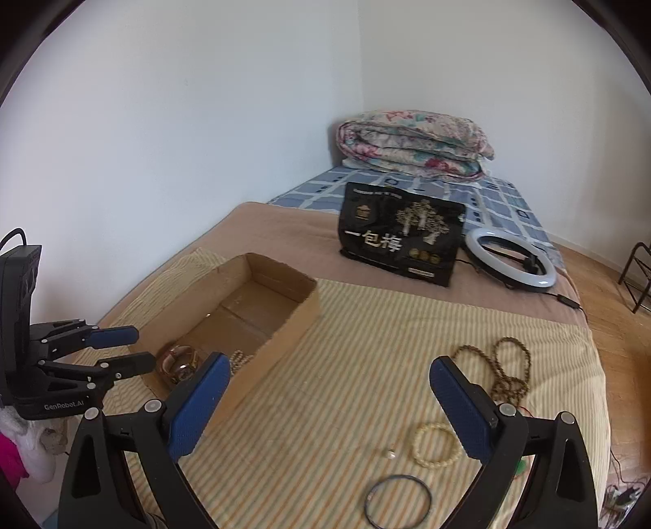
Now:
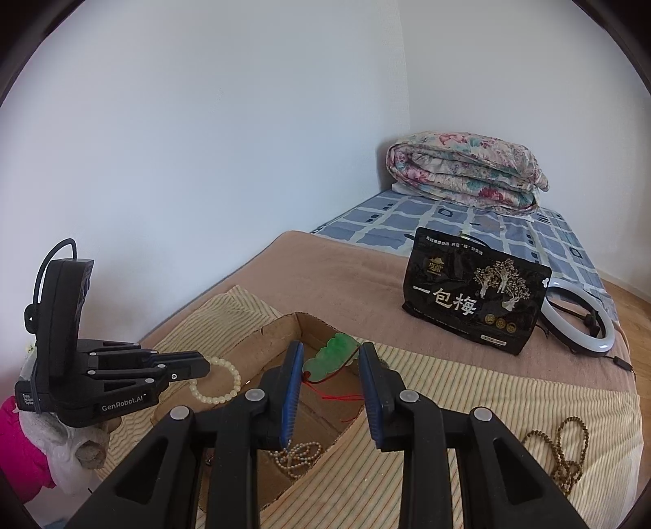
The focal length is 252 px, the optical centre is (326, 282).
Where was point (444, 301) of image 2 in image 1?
[372, 241]
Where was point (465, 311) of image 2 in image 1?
[392, 248]
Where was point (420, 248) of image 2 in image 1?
[349, 199]
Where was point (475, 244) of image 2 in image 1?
[394, 190]
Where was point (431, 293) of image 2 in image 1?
[361, 235]
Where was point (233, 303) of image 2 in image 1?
[197, 261]
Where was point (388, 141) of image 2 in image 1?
[338, 121]
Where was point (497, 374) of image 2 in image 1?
[425, 299]
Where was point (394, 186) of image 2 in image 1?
[344, 162]
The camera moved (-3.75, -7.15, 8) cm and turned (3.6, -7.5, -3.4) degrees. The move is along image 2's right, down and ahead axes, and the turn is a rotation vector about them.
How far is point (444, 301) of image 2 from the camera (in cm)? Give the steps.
Match in image 1: (372, 241)
Lens distortion: too large to triangulate
Estimated depth ~ 37.2 cm
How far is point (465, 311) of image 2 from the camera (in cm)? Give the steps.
Match in image 1: (392, 248)
Lens distortion: too large to triangulate
Estimated depth ~ 35.1 cm
